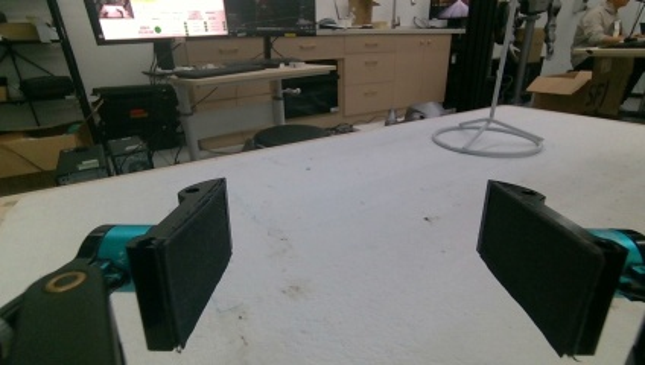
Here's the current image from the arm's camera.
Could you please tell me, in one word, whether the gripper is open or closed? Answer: Open
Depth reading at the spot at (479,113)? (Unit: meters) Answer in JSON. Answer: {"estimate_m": 0.612}
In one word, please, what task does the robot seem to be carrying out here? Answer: Unclear
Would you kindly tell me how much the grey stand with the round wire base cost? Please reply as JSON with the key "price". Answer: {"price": "can't tell from the photo"}
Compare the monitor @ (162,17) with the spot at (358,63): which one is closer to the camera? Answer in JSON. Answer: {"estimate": "monitor @ (162,17)"}
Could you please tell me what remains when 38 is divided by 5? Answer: A remainder of 3
